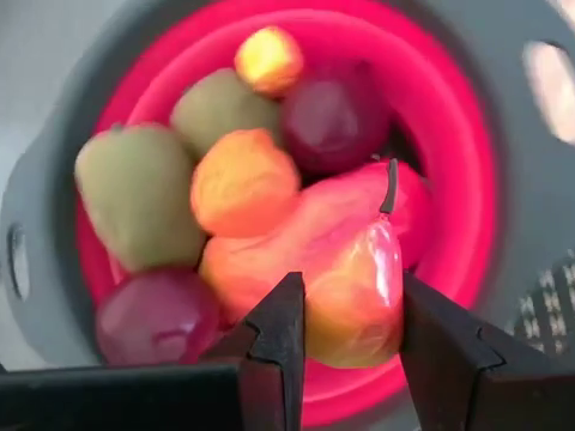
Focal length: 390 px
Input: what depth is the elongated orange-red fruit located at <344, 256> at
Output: approximately 0.090 m
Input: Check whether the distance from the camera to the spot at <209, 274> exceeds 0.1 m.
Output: yes
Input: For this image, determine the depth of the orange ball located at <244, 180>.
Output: approximately 0.142 m
